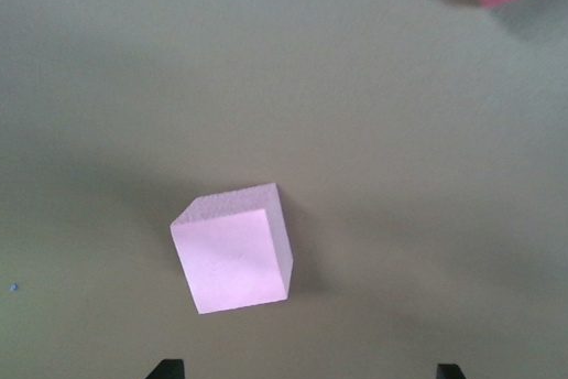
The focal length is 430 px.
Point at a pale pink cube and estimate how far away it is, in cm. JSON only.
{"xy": [233, 251], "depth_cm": 26.3}
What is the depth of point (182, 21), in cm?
26.7
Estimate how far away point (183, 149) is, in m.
0.296
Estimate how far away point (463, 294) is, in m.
0.342
